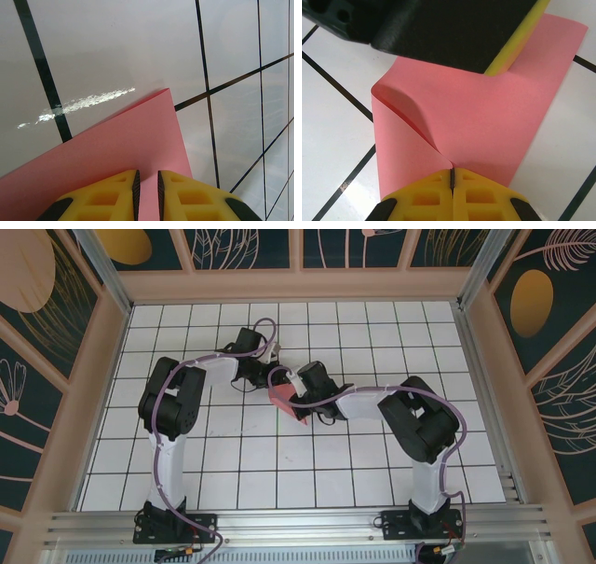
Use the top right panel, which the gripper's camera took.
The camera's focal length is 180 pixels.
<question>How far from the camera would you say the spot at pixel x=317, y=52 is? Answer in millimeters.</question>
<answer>130</answer>
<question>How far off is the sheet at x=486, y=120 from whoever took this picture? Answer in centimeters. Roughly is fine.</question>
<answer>10</answer>
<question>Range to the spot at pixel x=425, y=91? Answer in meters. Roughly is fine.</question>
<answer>0.11</answer>
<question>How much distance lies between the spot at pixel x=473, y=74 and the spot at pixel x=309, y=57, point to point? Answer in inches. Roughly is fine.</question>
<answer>5</answer>
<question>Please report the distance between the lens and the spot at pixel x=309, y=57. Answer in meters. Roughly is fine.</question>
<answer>0.13</answer>
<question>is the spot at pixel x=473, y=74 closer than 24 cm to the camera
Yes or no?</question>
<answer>Yes</answer>
